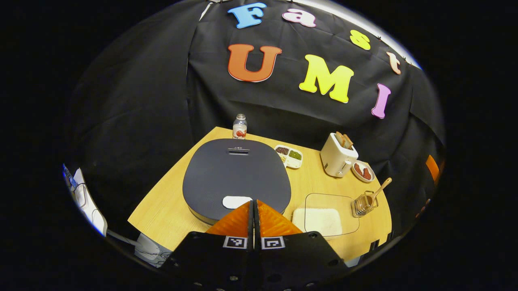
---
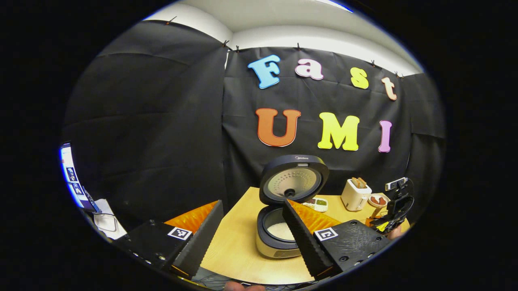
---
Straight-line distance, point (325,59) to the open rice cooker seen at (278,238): 131.0 cm.
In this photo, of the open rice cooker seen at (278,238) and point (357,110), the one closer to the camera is the open rice cooker seen at (278,238).
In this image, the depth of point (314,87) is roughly 80.8 cm.
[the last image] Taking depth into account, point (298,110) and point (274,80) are 32.5 cm apart.
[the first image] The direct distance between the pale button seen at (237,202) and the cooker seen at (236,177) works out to 5.7 cm.
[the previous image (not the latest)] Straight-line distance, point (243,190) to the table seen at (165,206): 29.4 cm.
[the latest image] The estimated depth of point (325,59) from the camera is 72.5 cm.
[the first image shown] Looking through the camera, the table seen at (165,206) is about 28.3 cm away.
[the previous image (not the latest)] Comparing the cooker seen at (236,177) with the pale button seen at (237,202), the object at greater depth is the cooker.
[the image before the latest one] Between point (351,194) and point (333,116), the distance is 55.4 cm.
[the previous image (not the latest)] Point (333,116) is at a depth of 71.9 cm.
